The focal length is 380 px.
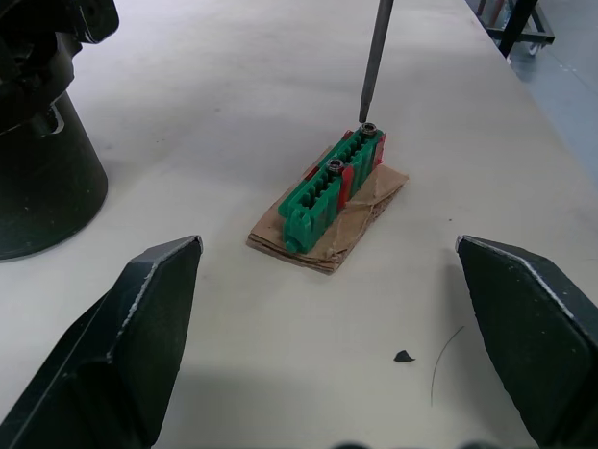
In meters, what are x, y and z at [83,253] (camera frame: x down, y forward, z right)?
(0.008, 0.110, -0.063)

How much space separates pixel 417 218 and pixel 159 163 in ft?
0.300

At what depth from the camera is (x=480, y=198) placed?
12.4 centimetres

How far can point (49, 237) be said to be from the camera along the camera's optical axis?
0.347 feet

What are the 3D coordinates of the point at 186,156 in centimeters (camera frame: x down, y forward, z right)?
(-2.5, 13.9, -4.1)

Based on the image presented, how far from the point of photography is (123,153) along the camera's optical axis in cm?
14.0

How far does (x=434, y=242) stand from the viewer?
0.368ft

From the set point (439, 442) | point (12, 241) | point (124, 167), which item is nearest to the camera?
point (439, 442)

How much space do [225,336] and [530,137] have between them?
0.135 meters

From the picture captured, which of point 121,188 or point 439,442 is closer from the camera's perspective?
point 439,442

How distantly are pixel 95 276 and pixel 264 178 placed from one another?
60mm

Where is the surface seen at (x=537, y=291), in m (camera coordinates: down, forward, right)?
(0.012, 0.068, 0.044)

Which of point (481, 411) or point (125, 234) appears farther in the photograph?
point (125, 234)

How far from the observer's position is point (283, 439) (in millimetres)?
78

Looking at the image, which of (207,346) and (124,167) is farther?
(124,167)

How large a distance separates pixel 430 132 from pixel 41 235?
0.136 metres

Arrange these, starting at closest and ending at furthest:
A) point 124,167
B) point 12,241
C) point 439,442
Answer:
point 439,442 → point 12,241 → point 124,167

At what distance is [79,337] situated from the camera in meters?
0.061

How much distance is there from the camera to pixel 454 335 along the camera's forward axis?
0.093 metres

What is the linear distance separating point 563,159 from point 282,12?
18.2cm

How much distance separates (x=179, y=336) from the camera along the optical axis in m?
0.085

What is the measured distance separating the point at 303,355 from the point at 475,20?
23.2cm

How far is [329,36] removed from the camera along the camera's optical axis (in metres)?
0.209
